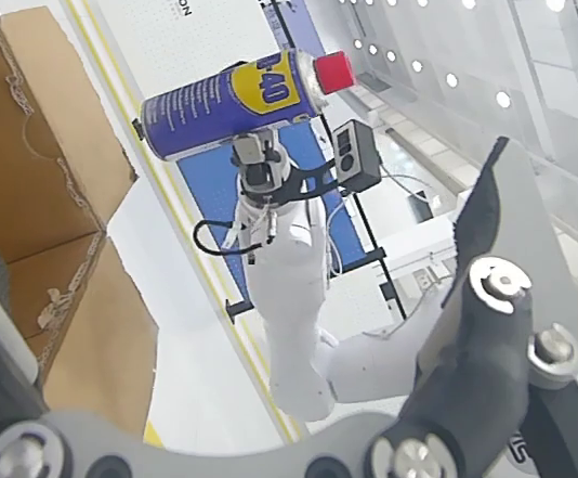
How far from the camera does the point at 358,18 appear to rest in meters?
7.044

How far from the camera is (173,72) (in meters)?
3.071

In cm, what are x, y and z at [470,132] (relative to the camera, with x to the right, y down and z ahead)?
(255.7, -148.3, 744.7)

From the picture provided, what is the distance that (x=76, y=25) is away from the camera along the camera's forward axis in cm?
283.8

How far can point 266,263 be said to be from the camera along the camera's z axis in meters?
0.650

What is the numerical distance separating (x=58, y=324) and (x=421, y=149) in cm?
723.1

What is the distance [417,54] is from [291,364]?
7.347m

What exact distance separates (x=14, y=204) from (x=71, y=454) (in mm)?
489

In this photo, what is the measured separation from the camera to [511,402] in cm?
7.7

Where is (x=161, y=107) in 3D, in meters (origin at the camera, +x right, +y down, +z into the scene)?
(-0.114, -0.116, 0.451)

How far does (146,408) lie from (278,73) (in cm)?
30.6

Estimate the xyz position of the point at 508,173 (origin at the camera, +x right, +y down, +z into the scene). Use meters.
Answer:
(0.046, -0.014, 0.114)

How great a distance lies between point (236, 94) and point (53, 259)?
23.4 cm

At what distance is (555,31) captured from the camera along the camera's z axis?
553.3cm

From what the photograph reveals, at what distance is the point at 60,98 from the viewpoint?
1.591 ft

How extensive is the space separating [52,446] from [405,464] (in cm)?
3.9

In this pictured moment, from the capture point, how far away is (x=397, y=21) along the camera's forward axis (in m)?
7.077

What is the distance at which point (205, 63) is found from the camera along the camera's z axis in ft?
9.989
